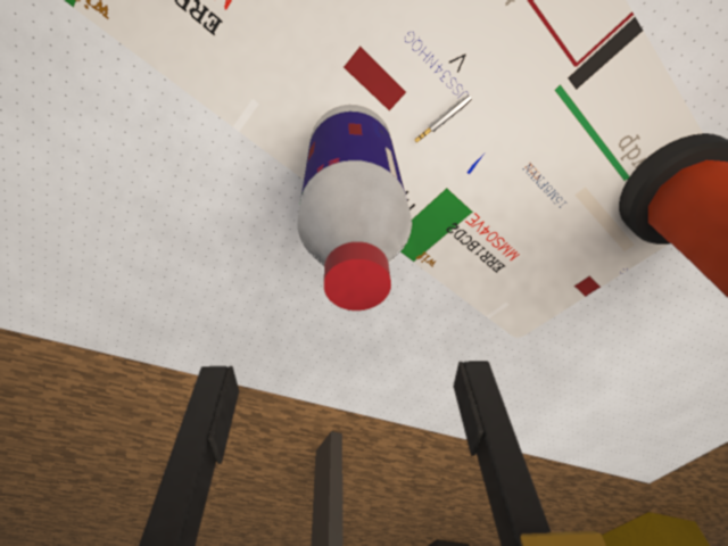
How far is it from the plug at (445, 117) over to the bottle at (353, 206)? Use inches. Straight line: 5.4 in.
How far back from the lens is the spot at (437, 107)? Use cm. The depth is 29.1 cm.
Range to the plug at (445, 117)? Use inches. It's roughly 11.4 in from the lens.
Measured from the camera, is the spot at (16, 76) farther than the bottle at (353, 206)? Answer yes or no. Yes.
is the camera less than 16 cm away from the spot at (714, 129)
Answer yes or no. No.
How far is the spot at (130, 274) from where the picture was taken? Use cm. I'd estimate 37.2 cm.
